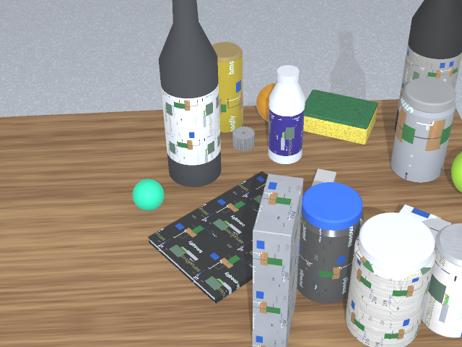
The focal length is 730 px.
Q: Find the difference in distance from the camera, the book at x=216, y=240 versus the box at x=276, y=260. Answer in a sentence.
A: That's about 22.3cm.
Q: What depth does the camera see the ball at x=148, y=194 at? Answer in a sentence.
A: The ball at x=148, y=194 sits about 96.6cm away.
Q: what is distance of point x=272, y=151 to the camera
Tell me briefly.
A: Close to 106.3cm.
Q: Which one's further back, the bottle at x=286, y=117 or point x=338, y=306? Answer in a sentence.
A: My answer is the bottle at x=286, y=117.
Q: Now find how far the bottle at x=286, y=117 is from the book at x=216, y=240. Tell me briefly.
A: About 20.4cm apart.
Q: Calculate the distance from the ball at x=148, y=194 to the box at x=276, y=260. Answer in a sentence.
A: My estimate is 30.2cm.
